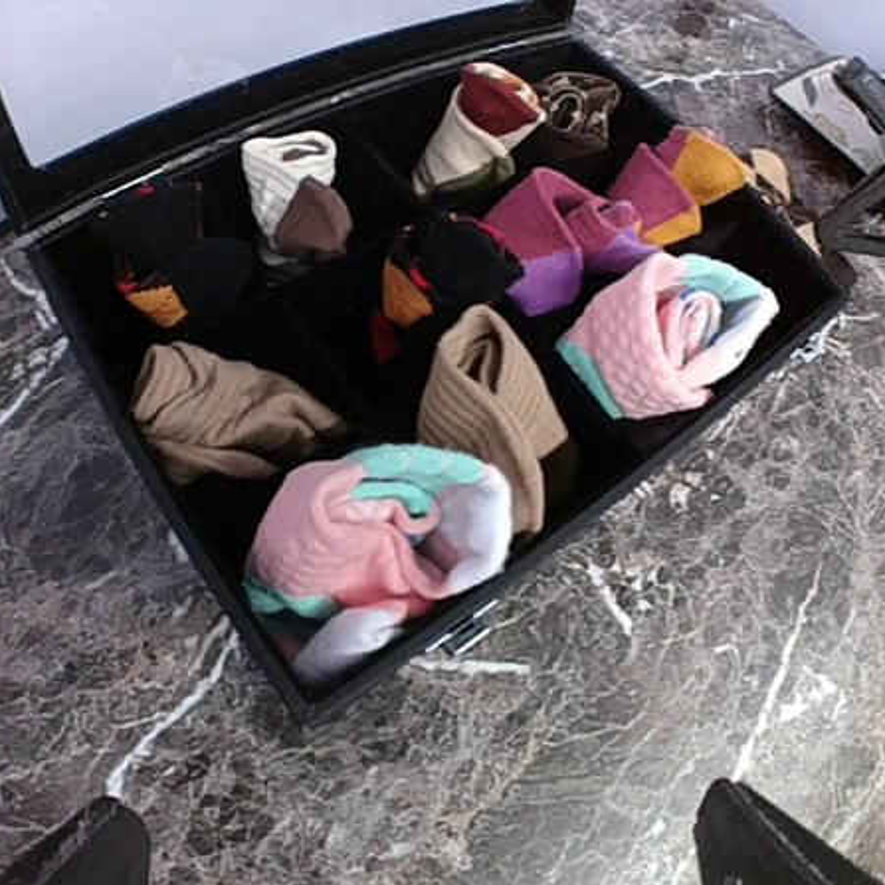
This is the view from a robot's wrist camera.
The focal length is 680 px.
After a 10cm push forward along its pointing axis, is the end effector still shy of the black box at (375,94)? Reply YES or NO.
YES.
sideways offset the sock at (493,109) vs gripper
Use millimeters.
Right: 38mm.
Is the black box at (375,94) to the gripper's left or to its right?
Left.
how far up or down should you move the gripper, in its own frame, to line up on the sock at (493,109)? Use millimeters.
Up: 131mm.
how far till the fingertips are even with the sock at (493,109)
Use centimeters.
28.6cm.
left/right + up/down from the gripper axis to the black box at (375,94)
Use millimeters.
Left: 22mm and up: 142mm.
